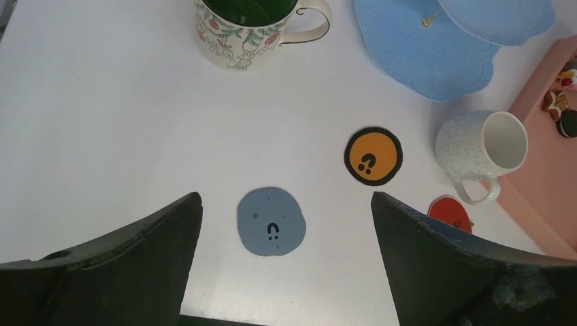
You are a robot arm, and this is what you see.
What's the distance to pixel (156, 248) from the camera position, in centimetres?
approx. 9.7 centimetres
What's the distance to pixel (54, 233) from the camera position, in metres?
approx. 0.303 metres
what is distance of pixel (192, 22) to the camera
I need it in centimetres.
approx. 36.0 centimetres
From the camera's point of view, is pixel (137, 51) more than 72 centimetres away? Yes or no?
no
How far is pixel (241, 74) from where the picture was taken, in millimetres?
approx. 371 millimetres
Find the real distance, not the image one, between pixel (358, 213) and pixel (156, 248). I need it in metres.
approx. 0.332 metres
